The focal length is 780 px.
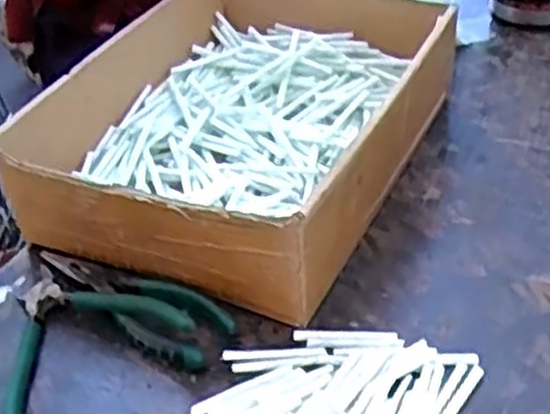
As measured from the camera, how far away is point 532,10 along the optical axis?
773mm

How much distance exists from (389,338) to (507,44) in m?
0.408

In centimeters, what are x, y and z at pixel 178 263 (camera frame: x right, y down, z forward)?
(-6.3, 3.7, 50.5)

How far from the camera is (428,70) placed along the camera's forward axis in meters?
0.596

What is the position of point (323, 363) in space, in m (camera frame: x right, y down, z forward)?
(0.029, 0.093, 0.463)

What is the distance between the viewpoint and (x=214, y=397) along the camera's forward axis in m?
0.454

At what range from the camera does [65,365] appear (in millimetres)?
485

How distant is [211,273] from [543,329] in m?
0.210

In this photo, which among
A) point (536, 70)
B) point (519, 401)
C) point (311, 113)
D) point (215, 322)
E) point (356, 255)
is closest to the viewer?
point (519, 401)

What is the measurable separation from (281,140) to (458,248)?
168mm

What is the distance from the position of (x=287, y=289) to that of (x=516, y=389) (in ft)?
0.473

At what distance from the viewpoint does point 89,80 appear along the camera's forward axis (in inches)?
23.38

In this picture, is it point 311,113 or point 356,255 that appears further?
point 311,113

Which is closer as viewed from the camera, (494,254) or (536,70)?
(494,254)

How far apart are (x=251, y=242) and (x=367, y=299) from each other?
0.099m

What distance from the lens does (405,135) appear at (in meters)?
0.591

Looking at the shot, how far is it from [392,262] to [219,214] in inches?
5.67

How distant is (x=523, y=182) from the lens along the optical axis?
59.4 centimetres

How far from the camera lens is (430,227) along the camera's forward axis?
56.1 centimetres

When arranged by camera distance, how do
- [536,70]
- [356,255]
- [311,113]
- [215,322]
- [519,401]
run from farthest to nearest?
[536,70]
[311,113]
[356,255]
[215,322]
[519,401]

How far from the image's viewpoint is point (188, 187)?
584mm

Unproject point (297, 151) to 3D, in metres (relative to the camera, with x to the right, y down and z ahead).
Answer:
(0.018, -0.043, 0.614)

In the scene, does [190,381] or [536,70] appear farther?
[536,70]
